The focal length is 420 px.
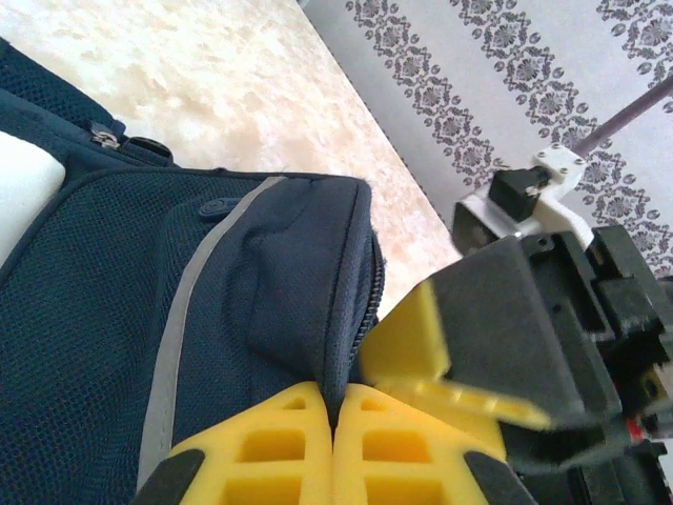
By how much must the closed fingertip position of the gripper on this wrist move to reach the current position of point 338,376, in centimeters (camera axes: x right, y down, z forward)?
(0.1, -0.9, -0.8)

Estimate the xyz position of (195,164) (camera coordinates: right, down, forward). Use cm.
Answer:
(-11.7, -8.0, 36.0)

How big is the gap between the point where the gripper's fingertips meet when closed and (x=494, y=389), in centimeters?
5.2

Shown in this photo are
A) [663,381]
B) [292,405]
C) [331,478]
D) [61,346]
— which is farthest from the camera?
[61,346]

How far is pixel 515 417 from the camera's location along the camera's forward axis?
0.124 metres

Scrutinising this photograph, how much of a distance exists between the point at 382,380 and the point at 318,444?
0.080 meters

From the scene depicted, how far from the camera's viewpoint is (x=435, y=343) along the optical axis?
12.8cm

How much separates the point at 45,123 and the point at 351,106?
18.83 inches

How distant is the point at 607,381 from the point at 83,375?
0.592 feet

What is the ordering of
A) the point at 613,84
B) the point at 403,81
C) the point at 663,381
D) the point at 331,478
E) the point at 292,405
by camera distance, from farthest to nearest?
the point at 403,81, the point at 613,84, the point at 663,381, the point at 292,405, the point at 331,478

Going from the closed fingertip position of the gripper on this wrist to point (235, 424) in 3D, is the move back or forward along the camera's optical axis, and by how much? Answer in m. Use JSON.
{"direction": "back", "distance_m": 0.021}

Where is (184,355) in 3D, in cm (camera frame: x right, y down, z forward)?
(-4.7, 3.2, 13.4)

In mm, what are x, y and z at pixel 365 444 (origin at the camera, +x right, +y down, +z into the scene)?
(6, 32, 70)

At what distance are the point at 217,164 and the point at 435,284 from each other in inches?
11.51

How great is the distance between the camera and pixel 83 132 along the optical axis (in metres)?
0.225

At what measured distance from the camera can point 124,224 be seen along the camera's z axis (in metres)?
0.195

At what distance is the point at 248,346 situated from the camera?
130 mm

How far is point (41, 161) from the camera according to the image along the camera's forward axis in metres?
0.195

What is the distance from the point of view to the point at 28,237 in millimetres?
176

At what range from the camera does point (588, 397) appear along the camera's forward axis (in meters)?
0.115

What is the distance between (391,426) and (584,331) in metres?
0.086

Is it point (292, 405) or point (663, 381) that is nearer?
point (292, 405)

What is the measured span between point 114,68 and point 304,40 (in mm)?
349

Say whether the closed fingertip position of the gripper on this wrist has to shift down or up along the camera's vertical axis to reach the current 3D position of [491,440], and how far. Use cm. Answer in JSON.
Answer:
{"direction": "down", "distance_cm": 4.1}

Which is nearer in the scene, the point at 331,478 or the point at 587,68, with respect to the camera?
the point at 331,478

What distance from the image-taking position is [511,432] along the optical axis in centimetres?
17.3

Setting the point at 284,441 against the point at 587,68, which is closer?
the point at 284,441
